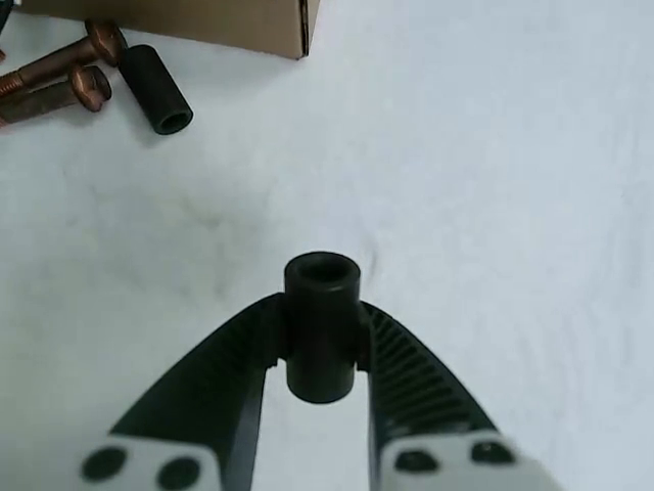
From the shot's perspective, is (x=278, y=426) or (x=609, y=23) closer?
(x=278, y=426)

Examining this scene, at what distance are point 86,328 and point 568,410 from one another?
20.4 centimetres

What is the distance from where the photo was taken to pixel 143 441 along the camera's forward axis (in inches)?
3.05

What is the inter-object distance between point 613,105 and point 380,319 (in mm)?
167

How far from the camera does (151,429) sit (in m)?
0.081

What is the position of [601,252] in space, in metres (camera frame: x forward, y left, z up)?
(0.202, -0.116, -0.003)

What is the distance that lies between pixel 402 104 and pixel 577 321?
12.2 centimetres

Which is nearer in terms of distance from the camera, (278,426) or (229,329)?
(229,329)

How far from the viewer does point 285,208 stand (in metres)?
0.204

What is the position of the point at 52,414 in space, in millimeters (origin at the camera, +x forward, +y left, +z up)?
(189, 116, -69)

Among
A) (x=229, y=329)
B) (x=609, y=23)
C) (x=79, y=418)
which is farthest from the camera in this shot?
(x=609, y=23)

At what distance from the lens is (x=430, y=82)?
215 millimetres

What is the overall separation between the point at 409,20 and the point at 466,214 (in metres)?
0.097

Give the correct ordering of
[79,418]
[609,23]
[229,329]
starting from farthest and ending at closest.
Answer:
[609,23], [79,418], [229,329]

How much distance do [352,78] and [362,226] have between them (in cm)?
7.0

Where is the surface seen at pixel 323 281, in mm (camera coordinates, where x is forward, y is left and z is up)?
(131, 4, -10)

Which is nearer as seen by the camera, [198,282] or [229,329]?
[229,329]

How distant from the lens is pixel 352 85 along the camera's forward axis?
21.4 cm

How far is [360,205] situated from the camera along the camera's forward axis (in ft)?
0.671

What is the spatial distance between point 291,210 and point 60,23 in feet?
0.465

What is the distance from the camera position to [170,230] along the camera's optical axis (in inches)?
7.93

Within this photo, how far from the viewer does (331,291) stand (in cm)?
11.7

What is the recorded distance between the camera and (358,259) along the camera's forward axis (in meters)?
0.201
